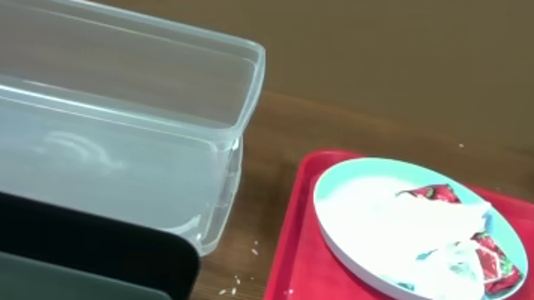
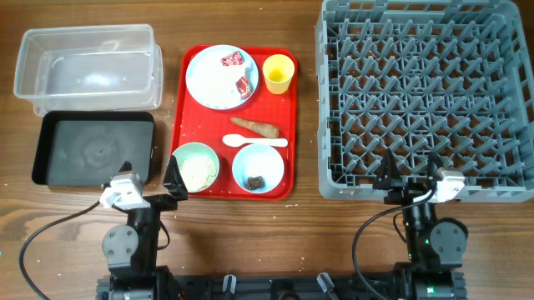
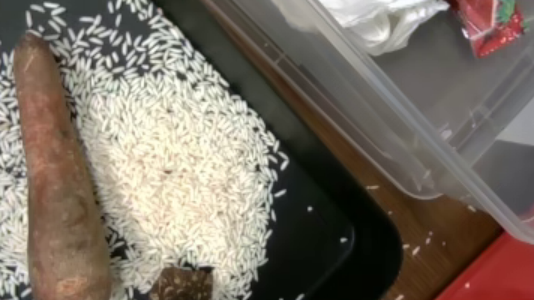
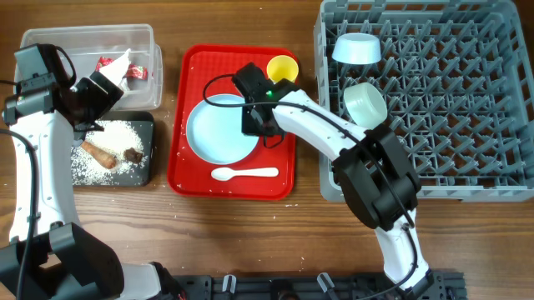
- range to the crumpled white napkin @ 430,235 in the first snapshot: 0.394 m.
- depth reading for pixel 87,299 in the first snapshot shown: 0.296 m.
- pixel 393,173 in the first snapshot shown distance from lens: 0.463 m.
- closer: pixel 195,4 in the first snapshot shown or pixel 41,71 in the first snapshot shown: Pixel 41,71 in the first snapshot shown.
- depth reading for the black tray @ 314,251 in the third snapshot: 0.263 m.
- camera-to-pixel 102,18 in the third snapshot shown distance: 0.241 m.
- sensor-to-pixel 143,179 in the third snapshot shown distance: 0.246 m.
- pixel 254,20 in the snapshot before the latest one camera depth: 0.246 m.
